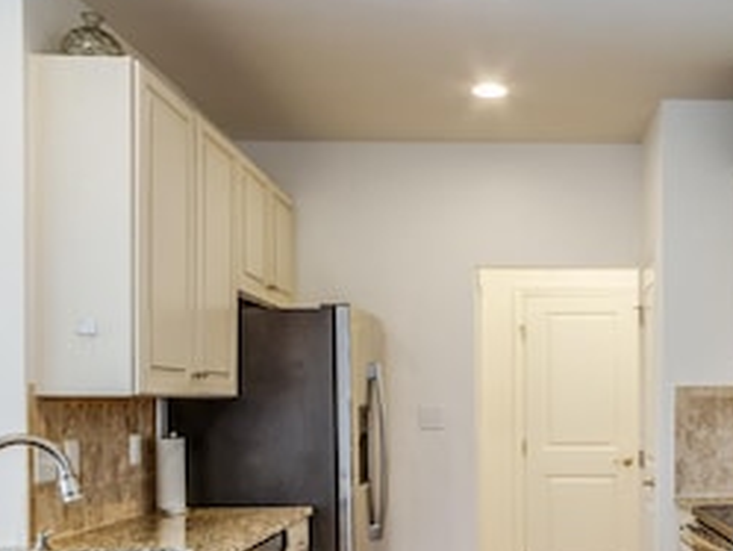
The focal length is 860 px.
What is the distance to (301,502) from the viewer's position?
374 cm

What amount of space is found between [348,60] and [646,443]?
84.1 inches

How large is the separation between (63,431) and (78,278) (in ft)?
1.71

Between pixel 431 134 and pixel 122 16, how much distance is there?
5.19ft

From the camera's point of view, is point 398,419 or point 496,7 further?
point 398,419

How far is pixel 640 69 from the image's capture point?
3551mm

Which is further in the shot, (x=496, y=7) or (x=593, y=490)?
(x=593, y=490)

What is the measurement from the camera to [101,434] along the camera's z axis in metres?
3.35

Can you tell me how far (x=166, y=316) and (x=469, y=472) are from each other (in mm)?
1967

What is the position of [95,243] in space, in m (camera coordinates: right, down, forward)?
(-0.78, -0.08, 2.98)

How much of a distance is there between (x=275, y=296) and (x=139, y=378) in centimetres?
149

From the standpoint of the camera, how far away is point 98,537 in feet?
10.0

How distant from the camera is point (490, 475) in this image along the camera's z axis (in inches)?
221

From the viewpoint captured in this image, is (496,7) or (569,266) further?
(569,266)

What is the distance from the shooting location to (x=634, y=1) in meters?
2.99

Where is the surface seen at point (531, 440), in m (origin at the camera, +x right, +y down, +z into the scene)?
(1.10, 1.10, 5.62)

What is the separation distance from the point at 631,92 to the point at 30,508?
2.82 meters

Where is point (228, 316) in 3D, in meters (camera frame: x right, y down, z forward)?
(-0.52, 0.19, 3.73)

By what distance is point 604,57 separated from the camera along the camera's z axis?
347 centimetres

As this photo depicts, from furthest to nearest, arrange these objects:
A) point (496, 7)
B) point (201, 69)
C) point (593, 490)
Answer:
point (593, 490) → point (201, 69) → point (496, 7)

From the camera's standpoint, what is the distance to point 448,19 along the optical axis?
3.24 metres

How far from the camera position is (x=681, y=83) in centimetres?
368

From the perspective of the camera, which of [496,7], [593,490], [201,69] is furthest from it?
[593,490]
